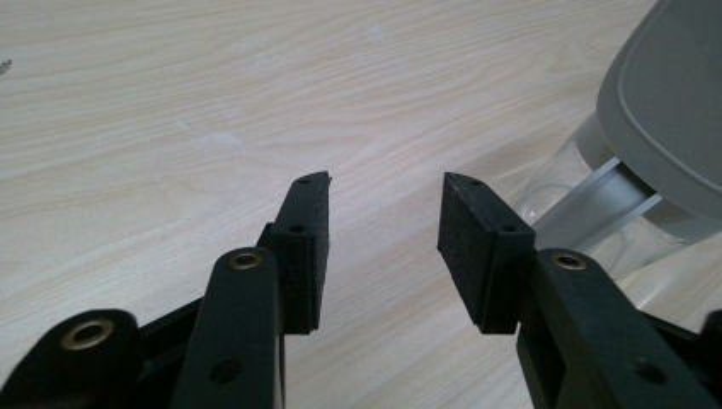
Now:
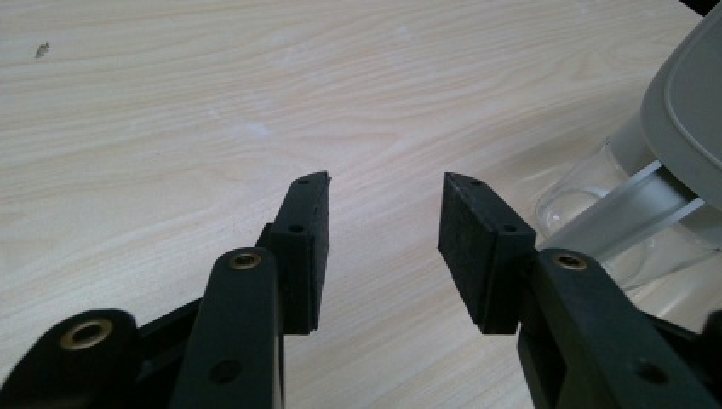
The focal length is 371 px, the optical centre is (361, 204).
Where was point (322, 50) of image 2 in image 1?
[293, 54]
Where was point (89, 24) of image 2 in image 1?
[52, 39]
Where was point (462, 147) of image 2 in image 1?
[436, 146]
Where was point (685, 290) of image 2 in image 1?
[663, 281]
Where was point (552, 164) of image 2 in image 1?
[528, 159]
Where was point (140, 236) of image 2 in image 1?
[105, 253]
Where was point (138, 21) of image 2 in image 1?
[104, 33]
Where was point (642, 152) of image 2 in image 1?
[604, 148]
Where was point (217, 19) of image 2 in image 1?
[185, 28]
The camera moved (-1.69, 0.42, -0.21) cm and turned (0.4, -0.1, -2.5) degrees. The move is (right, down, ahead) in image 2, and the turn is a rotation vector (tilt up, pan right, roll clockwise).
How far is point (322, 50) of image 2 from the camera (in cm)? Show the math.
Match in image 1: (293, 54)
Lens distortion: small
Corrected for the turn = (293, 54) rotated by (-0.4, 0.1, 2.5) degrees = (300, 54)
Parallax in x = 300 - 322 = -22 px
Pixels from centre = 300 - 361 = -61 px
Depth = (focal length * move right - pixels from centre * move ahead) / parallax = (371 * (-1.69) - (-61) * (-0.21)) / (-22) = (-626.99 - 12.81) / (-22) = -639.8 / (-22) = 29.1 cm
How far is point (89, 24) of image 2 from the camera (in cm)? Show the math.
Match in image 1: (52, 39)
Lens distortion: small
Corrected for the turn = (52, 39) rotated by (-0.4, 0.1, 2.5) degrees = (61, 29)
Parallax in x = 61 - 89 = -28 px
Pixels from centre = 61 - 361 = -300 px
Depth = (focal length * move right - pixels from centre * move ahead) / parallax = (371 * (-1.69) - (-300) * (-0.21)) / (-28) = (-626.99 - 63) / (-28) = -689.99 / (-28) = 24.6 cm
